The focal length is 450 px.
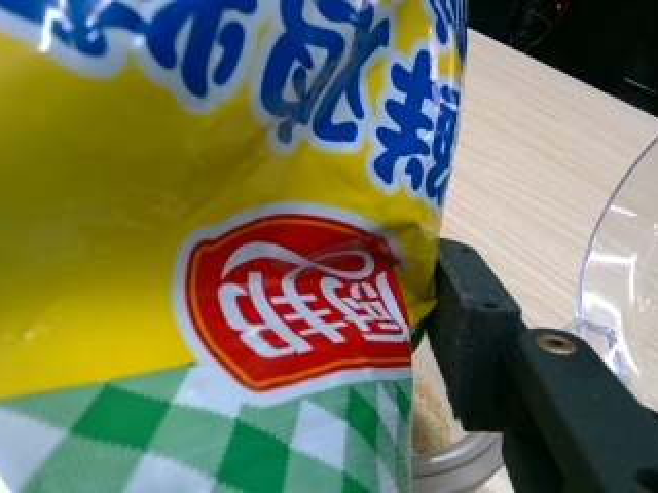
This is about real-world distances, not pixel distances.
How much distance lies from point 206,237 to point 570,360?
61 mm

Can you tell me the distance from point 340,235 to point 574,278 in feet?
0.788

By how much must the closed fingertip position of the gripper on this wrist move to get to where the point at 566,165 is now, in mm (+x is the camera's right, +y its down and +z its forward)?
(172, -70, 229)

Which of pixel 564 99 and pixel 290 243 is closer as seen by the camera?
pixel 290 243

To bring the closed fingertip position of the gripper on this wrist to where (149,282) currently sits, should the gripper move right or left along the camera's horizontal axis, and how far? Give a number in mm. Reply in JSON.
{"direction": "left", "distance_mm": 38}

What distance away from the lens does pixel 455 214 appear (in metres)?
0.288

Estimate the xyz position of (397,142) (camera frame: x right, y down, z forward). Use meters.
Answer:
(0.013, -0.019, 0.083)

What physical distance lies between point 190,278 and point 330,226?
25 mm

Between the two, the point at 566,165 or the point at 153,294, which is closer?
the point at 153,294

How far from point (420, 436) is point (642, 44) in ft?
7.397

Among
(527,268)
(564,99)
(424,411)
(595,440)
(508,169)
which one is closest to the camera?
(595,440)

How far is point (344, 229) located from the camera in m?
0.079

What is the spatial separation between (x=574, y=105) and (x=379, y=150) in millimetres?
409

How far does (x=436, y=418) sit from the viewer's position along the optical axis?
0.660ft

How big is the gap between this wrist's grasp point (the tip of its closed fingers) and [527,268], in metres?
0.187

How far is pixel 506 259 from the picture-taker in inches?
10.57

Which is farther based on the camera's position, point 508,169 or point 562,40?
point 562,40

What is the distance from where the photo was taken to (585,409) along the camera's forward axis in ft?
0.193

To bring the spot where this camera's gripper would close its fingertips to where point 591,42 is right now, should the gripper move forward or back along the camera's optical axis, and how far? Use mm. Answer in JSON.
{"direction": "forward", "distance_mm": 1512}

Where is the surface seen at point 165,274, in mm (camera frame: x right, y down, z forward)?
(-23, 4, 64)

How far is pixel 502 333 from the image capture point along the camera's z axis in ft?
0.267

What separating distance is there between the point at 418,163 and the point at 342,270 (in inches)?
1.00

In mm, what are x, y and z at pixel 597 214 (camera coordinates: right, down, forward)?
(191, -23, 308)

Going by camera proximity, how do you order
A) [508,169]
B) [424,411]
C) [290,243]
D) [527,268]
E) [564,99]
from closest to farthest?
[290,243] → [424,411] → [527,268] → [508,169] → [564,99]

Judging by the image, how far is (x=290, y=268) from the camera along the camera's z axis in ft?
0.245

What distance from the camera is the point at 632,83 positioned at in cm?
186.9

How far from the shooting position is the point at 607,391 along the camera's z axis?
0.206ft
